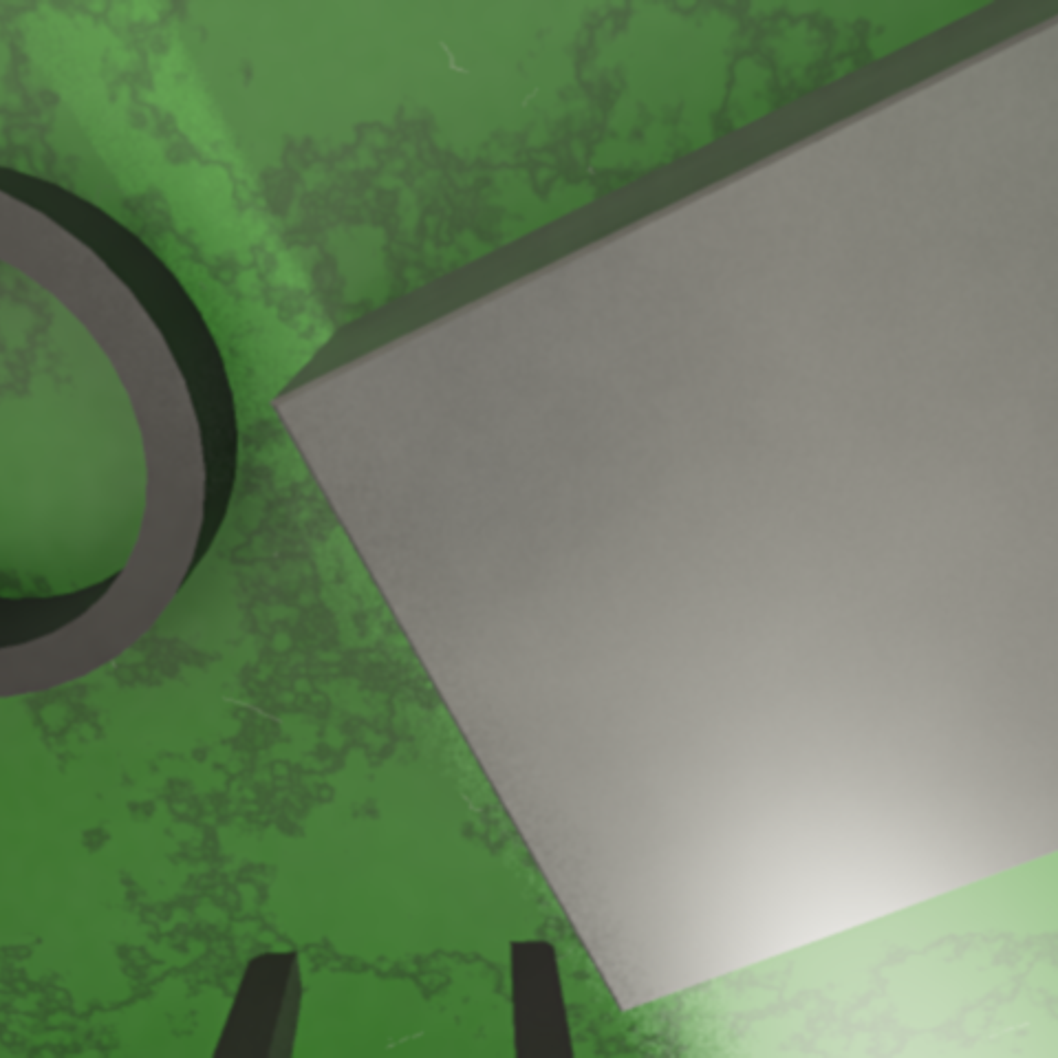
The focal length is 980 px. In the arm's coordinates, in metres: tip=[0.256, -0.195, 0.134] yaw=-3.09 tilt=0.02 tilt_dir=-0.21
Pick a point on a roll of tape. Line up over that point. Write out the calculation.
Roll of tape: pixel (164, 382)
Spot straight below the gripper: (448, 571)
Error right in the image ≈ -0.045 m
Error up in the image ≈ 0.046 m
Image right, in the arm's axes = (cos(yaw), sin(yaw)) = (cos(-3.09), sin(-3.09)) = (-0.999, -0.052)
Image up, in the arm's axes = (-sin(yaw), cos(yaw)) = (0.052, -0.999)
Move = error right * image right + error up * image up = -0.045 * (-0.999, -0.052) + 0.046 * (0.052, -0.999) = (0.047, -0.044) m
New position = tip + move = (0.256, -0.195) + (0.047, -0.044) = (0.303, -0.239) m
Distance to move = sqrt(0.047^2 + (-0.044)^2) = 0.064 m
Lined up to begin with (within 0.02 m)? 0.064 >= 0.02, so no
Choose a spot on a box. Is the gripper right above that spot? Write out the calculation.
Box: pixel (818, 490)
Spot straight below the gripper: (448, 571)
Error right in the image ≈ 0.054 m
Error up in the image ≈ 0.037 m
Image right, in the arm's axes = (cos(yaw), sin(yaw)) = (cos(-3.09), sin(-3.09)) = (-0.999, -0.052)
Image up, in the arm's axes = (-sin(yaw), cos(yaw)) = (0.052, -0.999)
Move = error right * image right + error up * image up = 0.054 * (-0.999, -0.052) + 0.037 * (0.052, -0.999) = (-0.052, -0.040) m
New position = tip + move = (0.256, -0.195) + (-0.052, -0.040) = (0.204, -0.235) m
Distance to move = sqrt((-0.052)^2 + (-0.040)^2) = 0.066 m
Lined up (within 0.02 m)? 0.066 >= 0.02, so no
